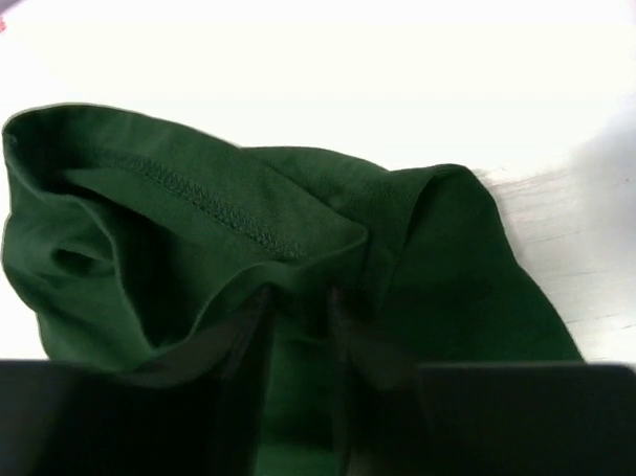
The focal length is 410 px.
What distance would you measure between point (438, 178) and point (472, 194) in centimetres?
1.2

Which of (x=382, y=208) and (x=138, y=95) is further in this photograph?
(x=138, y=95)

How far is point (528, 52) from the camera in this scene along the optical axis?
5.15 inches

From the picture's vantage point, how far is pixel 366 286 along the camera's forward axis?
14.1 centimetres

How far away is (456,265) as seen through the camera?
134 mm

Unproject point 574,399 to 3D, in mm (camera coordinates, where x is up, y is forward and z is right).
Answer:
(-13, 32, 20)

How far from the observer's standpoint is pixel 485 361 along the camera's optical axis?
0.14m

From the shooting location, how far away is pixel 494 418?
3.1cm

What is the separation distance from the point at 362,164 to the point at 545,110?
60 millimetres

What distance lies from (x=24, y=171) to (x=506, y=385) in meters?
0.17

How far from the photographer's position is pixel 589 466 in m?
0.03

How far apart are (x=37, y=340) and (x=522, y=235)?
0.21 meters

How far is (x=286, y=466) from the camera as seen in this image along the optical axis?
15.4 centimetres

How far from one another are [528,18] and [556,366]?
133mm

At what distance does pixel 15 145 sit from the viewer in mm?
149

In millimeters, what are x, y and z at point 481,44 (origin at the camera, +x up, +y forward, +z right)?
(63, 134, 53)

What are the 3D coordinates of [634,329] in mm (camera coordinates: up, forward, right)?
(-29, 128, 100)

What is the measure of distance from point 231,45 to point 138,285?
0.321 ft

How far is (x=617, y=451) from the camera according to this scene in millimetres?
29
